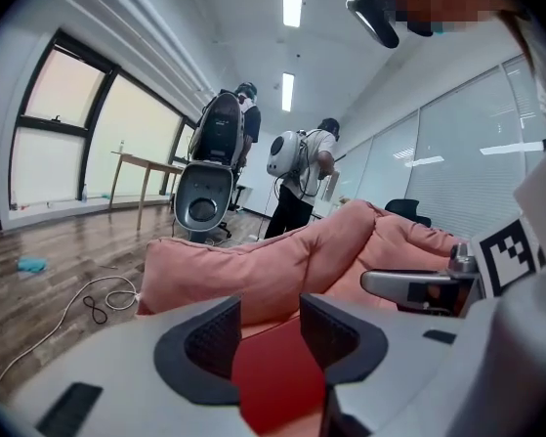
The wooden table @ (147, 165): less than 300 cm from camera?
yes
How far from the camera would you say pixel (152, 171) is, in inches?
86.0 in
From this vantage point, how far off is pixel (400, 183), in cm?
129.7 cm
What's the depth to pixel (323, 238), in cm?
41.8 cm
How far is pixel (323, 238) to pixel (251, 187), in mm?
3940 mm
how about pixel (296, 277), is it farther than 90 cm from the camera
no
